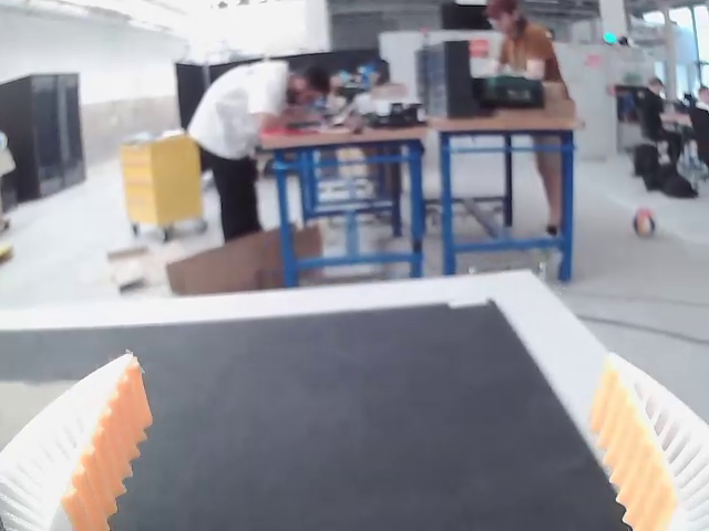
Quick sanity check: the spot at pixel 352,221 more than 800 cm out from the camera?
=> Nope
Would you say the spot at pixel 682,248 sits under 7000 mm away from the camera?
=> Yep
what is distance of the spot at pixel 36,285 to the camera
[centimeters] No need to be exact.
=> 396
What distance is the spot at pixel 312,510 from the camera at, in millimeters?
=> 518
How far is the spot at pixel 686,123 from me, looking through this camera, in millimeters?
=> 6249
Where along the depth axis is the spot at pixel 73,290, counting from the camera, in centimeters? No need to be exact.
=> 379
